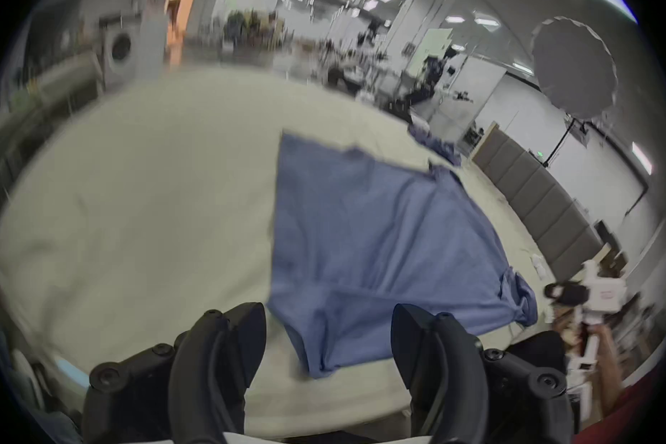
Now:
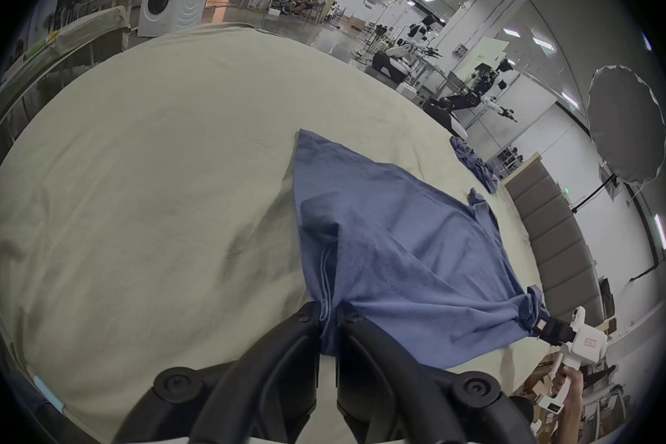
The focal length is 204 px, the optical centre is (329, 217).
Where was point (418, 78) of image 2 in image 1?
[373, 84]
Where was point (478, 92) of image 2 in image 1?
[430, 83]
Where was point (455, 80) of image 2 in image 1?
[408, 78]
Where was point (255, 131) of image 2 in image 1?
[246, 141]
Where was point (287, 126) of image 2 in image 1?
[268, 135]
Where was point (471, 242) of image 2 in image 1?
[435, 197]
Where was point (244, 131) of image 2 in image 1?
[238, 142]
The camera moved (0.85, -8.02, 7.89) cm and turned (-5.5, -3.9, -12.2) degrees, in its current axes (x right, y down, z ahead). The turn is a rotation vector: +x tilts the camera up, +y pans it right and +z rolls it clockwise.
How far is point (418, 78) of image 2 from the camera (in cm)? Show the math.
Match in image 1: (373, 84)
Lens distortion: too large to triangulate
Depth by eye ≈ 309.5 cm
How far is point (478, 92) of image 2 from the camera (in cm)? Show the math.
Match in image 1: (430, 83)
Lens distortion: too large to triangulate
Depth by eye ≈ 179.9 cm
